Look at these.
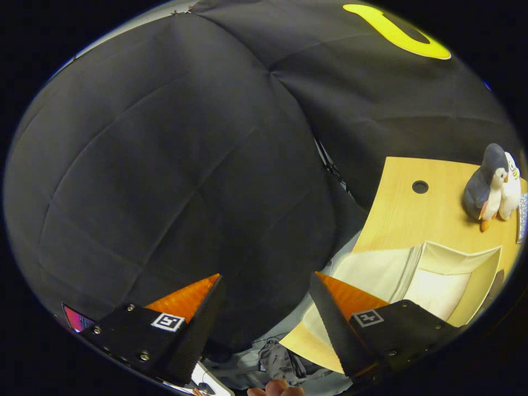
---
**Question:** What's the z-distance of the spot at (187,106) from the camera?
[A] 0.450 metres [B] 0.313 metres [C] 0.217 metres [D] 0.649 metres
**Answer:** A

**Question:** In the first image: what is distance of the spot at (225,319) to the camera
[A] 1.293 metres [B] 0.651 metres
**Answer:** B

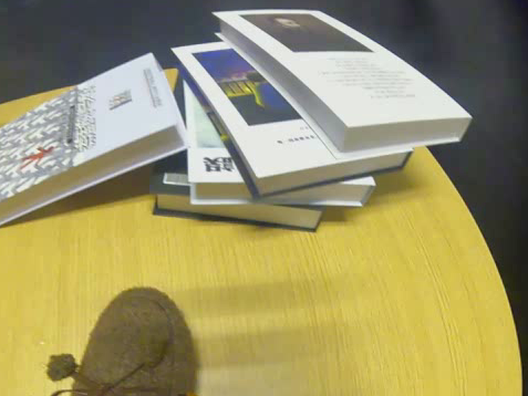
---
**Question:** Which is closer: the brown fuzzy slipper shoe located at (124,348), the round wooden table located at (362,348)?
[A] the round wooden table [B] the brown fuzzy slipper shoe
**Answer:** B

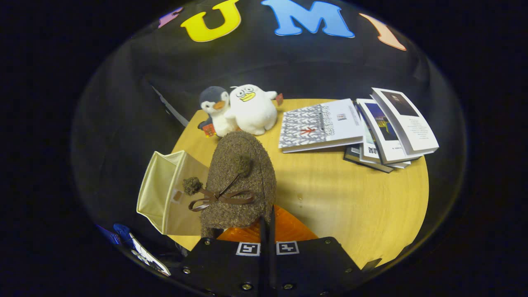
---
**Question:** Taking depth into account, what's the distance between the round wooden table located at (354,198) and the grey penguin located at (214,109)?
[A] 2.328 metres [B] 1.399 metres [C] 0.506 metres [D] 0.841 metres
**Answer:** C

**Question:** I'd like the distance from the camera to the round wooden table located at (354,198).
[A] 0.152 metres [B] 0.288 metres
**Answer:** B

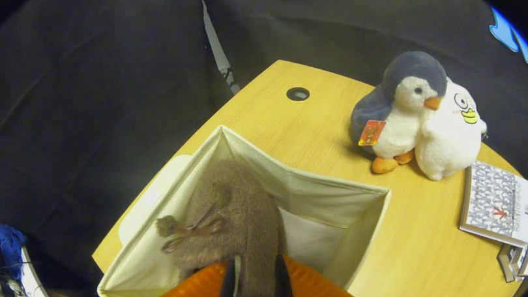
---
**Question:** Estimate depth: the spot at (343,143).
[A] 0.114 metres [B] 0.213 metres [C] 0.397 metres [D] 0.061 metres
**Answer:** C

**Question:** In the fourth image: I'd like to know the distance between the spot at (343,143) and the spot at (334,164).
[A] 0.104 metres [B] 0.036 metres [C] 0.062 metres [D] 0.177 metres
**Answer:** C

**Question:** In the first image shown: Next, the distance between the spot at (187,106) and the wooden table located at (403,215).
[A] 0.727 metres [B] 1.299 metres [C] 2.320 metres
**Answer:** A

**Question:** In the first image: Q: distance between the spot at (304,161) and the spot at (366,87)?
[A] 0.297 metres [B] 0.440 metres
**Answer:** B

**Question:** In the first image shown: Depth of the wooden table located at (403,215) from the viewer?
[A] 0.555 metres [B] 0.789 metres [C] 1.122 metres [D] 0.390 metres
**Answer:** D

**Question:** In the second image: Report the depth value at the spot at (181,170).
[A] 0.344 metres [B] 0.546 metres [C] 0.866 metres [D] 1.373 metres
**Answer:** A

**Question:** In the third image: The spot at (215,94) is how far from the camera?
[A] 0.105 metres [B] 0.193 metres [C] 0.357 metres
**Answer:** C

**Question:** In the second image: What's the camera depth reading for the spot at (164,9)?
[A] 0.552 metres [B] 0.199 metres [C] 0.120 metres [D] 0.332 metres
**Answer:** A

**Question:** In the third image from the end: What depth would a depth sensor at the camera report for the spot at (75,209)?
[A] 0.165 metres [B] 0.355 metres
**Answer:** B

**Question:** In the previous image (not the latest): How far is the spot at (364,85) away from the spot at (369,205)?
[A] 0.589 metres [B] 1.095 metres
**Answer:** A

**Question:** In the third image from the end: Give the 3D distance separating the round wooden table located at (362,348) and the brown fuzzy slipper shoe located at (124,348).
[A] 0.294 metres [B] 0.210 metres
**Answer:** B

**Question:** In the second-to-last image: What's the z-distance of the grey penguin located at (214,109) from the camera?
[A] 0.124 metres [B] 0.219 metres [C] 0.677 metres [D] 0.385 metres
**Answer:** D

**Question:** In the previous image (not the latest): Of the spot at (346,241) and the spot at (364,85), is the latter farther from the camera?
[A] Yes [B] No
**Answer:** A

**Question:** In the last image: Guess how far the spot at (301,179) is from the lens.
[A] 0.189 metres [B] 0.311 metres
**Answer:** A

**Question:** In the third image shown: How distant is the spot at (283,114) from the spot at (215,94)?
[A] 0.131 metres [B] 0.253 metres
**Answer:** B

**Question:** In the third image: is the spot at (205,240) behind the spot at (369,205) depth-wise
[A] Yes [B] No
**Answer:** B

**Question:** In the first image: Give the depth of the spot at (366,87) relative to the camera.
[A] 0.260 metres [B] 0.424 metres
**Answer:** B

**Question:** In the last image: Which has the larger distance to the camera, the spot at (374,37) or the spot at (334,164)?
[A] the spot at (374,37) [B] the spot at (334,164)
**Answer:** A

